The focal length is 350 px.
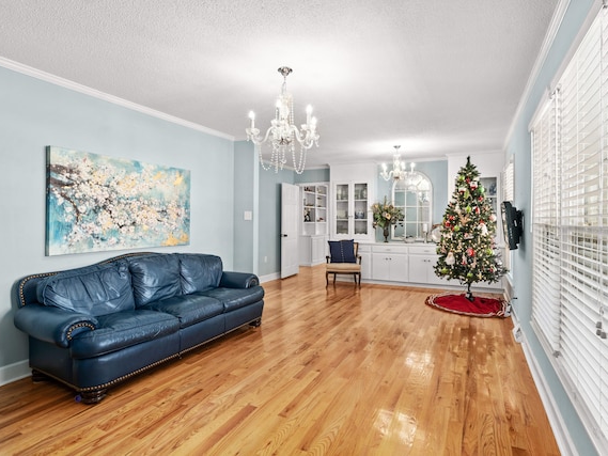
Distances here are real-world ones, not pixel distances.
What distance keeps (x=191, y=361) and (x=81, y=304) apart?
3.56 feet

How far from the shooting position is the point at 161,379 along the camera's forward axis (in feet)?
9.73

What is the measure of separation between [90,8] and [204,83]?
4.17 feet

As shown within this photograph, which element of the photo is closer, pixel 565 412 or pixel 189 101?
pixel 565 412

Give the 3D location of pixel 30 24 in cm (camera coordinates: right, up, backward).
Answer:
(-188, 140, -245)

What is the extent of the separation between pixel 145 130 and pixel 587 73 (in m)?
4.22

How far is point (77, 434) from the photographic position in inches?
87.1

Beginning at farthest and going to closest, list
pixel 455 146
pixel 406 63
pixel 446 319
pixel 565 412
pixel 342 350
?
pixel 455 146 > pixel 446 319 > pixel 342 350 > pixel 406 63 > pixel 565 412

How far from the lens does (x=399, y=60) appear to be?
2.90 metres

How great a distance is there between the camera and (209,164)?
5242 millimetres

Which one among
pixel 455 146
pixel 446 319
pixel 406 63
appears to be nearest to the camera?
pixel 406 63

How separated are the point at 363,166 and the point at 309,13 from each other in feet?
18.8

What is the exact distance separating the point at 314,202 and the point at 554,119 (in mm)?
7597

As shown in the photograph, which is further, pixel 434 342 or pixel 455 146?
pixel 455 146

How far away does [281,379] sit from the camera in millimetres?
2897

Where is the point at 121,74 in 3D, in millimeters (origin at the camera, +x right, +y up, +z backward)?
(-1681, 1417, -3266)

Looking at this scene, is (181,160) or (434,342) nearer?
(434,342)

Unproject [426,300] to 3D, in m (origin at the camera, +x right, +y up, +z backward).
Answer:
(1.97, -1.16, -5.54)

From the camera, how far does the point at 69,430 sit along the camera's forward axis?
225 centimetres

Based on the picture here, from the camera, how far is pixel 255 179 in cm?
560

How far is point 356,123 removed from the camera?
4791mm

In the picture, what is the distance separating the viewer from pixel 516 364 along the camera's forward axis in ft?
10.3

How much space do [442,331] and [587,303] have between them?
271 cm
